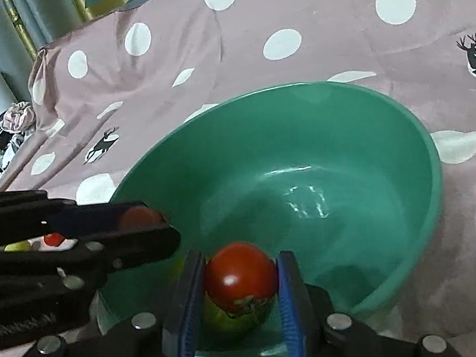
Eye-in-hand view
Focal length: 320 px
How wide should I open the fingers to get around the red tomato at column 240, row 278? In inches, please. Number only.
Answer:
1.0
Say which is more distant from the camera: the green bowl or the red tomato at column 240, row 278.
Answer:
green bowl
